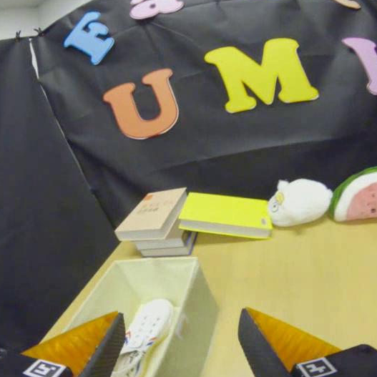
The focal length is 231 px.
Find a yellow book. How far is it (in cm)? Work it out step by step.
Pixel: (227, 217)
Edges: (181, 211), (270, 220)
Span in pixels = sqrt((270 - 181)^2 + (220 - 211)^2) = 89 px
Physical span ≈ 26.7 cm
Depth = focal length * physical span / span in pixels = 231 * 26.7 / 89 = 69.3 cm
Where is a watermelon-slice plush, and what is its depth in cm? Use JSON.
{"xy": [375, 194], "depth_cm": 44.5}
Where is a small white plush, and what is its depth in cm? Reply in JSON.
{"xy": [300, 202], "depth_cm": 57.4}
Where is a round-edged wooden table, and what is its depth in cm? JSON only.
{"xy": [325, 272], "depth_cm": 43.1}
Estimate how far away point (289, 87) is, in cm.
62.0
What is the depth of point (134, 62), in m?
0.732
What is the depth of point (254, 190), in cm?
88.1
